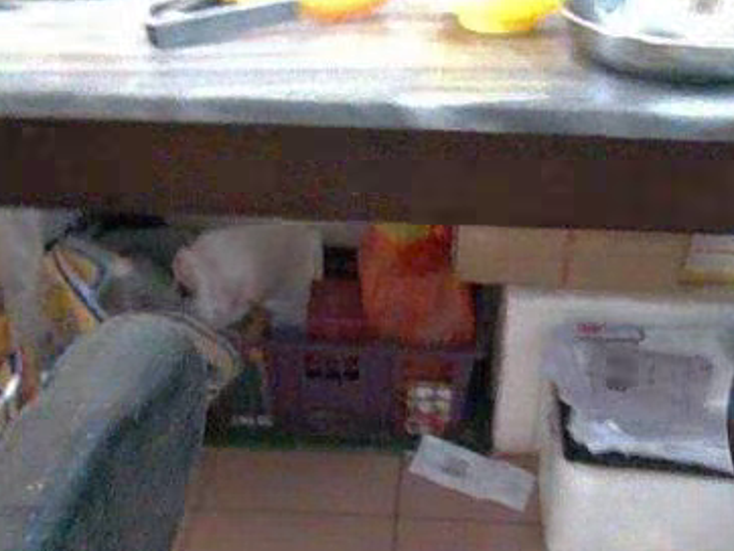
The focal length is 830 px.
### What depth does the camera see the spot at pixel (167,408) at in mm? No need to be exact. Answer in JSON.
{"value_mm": 86}

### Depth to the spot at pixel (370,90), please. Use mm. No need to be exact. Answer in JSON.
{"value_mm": 497}

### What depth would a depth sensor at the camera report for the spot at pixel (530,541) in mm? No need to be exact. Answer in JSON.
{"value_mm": 1083}

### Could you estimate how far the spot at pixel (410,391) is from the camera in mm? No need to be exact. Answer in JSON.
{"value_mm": 1128}

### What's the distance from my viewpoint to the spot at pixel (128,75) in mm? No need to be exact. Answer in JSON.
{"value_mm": 534}

